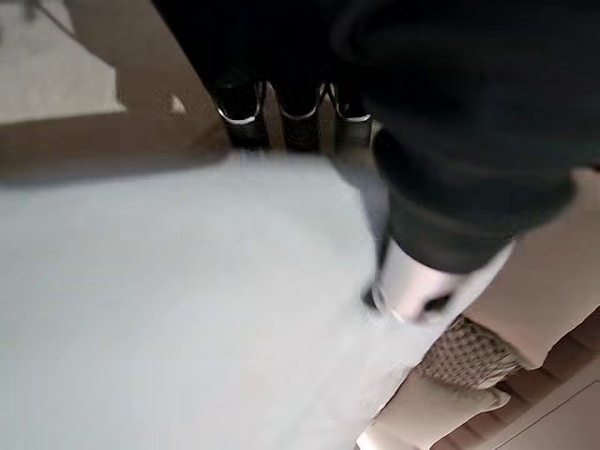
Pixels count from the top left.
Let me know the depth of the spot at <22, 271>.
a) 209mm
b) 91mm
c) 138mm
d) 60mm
b
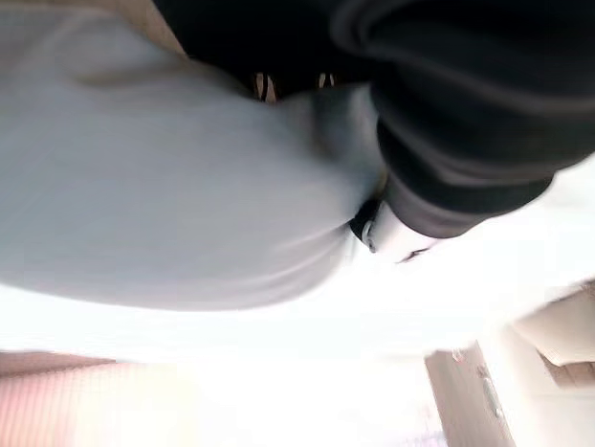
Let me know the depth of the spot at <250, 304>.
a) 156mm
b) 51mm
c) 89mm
a
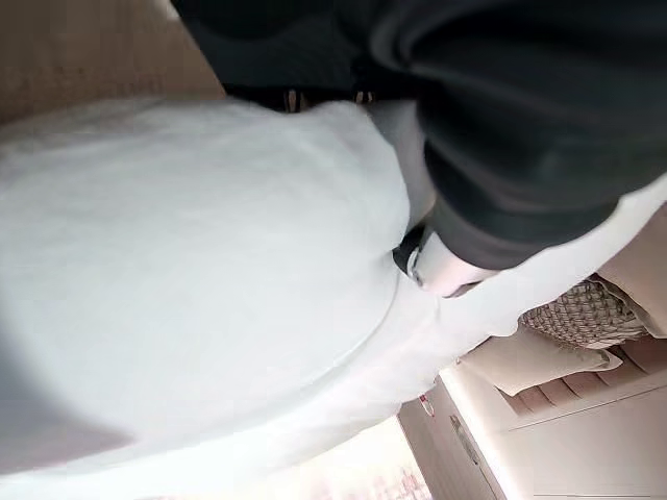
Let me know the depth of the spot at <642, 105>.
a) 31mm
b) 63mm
b
